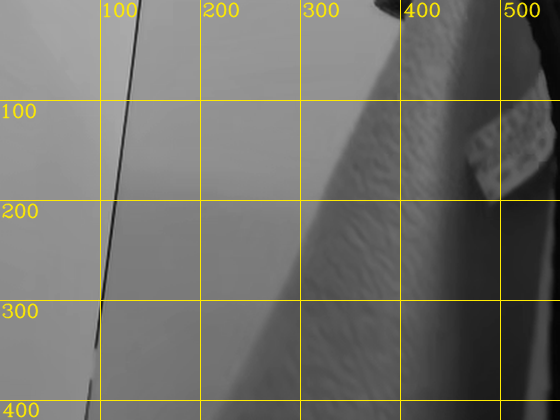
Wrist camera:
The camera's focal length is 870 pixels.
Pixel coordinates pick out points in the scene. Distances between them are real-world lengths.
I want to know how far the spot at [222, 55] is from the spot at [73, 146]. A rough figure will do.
approx. 18 centimetres

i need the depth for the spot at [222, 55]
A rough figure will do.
approx. 85 centimetres

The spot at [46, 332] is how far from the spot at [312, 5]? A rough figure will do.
approx. 39 centimetres

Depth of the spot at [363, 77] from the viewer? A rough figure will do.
approx. 84 centimetres

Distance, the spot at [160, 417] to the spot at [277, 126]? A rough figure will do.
approx. 30 centimetres

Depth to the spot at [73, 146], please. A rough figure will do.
approx. 77 centimetres

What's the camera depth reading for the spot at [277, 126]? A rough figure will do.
approx. 84 centimetres

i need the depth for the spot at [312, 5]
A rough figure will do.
approx. 85 centimetres

